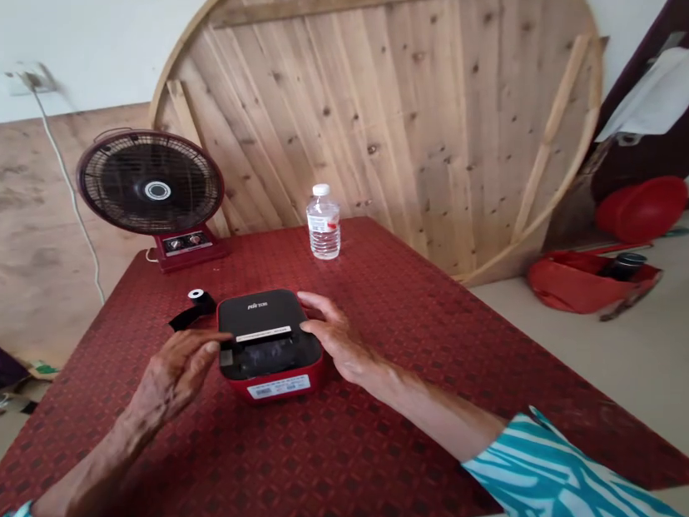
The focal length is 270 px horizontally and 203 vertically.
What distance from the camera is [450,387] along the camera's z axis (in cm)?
40.2

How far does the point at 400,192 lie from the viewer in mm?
1054

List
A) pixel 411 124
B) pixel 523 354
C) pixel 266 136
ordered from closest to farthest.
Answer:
pixel 523 354, pixel 266 136, pixel 411 124

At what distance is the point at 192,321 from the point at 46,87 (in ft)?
2.73

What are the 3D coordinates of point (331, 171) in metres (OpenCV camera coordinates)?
(-0.044, -0.378, 0.881)

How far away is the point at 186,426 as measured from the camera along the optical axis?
30.8 cm

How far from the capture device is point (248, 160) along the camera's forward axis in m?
0.76

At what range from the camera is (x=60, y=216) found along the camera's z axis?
62.1 centimetres

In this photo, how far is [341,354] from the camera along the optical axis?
0.984ft

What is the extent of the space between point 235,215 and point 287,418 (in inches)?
28.81

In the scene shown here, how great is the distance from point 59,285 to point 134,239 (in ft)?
1.15

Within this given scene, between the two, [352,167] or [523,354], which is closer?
[523,354]

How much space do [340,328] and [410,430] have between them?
172 millimetres

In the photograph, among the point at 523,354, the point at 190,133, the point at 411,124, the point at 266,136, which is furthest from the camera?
the point at 411,124

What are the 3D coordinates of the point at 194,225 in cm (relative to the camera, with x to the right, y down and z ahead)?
(-38.8, -11.4, 62.3)

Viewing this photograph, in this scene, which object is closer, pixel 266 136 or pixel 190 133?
pixel 190 133

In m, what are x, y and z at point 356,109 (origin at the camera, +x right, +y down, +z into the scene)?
(0.034, -0.580, 0.804)

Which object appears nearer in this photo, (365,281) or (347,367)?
(347,367)

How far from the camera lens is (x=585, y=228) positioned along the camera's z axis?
6.743 feet

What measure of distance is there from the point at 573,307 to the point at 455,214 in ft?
2.75

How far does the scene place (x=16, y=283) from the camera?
2.250 ft

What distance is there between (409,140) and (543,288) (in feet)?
3.83

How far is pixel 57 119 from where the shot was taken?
19.49 inches
